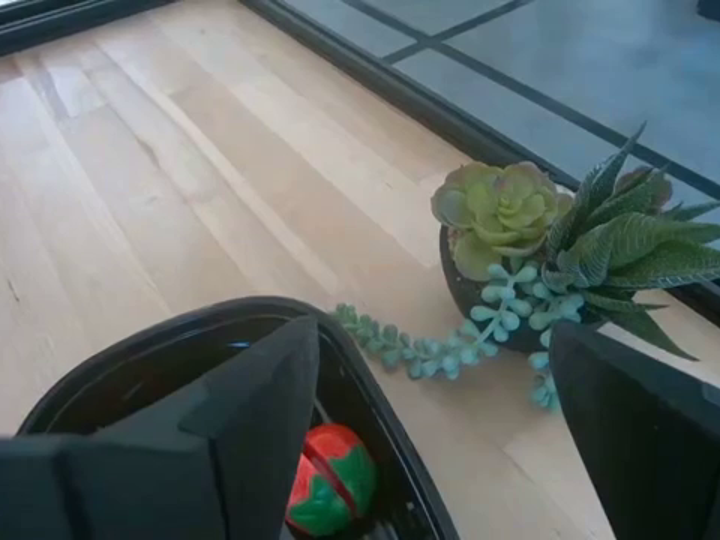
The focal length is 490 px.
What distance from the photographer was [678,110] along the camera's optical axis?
5.626ft

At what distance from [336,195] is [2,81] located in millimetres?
386

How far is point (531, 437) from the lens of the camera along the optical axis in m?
0.239

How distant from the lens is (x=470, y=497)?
0.737 ft

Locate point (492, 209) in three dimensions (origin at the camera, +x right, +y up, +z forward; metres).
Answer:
(0.065, 0.030, 0.236)

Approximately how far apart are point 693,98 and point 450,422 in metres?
2.067

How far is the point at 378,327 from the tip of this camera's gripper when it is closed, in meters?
0.168

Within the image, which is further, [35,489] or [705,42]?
[705,42]

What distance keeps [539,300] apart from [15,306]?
1.030 feet

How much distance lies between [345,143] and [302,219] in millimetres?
89

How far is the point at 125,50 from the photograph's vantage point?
0.524m

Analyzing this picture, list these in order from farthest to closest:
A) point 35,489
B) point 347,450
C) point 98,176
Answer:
point 98,176, point 347,450, point 35,489

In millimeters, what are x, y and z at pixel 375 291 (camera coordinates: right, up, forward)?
(10, -13, 303)

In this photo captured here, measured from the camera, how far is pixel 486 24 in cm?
219.8

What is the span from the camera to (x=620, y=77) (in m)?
1.871

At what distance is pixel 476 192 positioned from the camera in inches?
9.42

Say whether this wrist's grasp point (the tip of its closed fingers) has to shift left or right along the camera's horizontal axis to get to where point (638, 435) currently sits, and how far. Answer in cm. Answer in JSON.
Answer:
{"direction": "right", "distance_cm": 2.5}

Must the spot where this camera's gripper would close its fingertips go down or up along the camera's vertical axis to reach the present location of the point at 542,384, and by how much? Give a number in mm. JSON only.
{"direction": "down", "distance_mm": 35}

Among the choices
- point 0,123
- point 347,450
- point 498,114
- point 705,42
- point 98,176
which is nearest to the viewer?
point 347,450

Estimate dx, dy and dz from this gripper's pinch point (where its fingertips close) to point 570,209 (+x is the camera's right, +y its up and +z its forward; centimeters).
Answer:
(7.5, 4.5, 10.0)

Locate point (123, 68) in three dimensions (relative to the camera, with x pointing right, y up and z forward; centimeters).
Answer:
(-23.4, 20.1, 49.9)

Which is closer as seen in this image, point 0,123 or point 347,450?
point 347,450

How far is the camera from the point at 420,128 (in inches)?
15.84

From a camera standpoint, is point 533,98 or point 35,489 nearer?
point 35,489

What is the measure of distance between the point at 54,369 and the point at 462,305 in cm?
23.2

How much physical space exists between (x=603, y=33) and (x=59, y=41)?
222.9cm

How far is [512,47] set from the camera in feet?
6.772
